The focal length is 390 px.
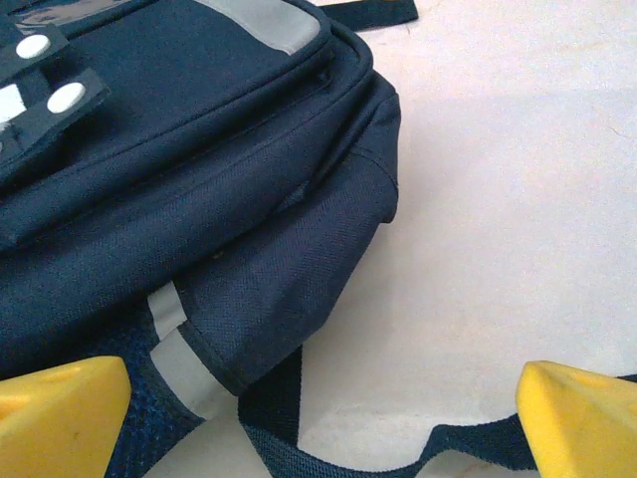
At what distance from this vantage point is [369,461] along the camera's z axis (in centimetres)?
13.6

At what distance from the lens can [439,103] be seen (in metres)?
0.25

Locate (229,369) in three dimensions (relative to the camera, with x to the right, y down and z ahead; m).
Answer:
(-0.026, 0.038, 0.115)

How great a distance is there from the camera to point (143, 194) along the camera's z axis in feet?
0.41

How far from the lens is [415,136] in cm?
23.6

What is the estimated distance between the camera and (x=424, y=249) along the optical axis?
187mm

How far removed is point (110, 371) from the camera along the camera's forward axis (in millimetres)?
87

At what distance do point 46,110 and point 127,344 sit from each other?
0.08 meters

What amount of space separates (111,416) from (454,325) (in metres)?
0.13

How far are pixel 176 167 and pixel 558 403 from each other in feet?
0.40

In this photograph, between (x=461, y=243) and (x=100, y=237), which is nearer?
(x=100, y=237)

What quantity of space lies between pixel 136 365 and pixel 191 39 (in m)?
0.14

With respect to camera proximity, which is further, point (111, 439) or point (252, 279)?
point (252, 279)

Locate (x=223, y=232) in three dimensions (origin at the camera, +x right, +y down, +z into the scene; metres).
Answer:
(-0.030, -0.002, 0.126)

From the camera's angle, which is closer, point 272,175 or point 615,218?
point 272,175

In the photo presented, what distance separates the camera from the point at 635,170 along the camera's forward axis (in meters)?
0.20

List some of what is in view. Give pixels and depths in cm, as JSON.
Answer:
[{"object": "looping strap", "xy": [289, 438], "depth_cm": 14.3}]

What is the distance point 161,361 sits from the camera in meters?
0.12
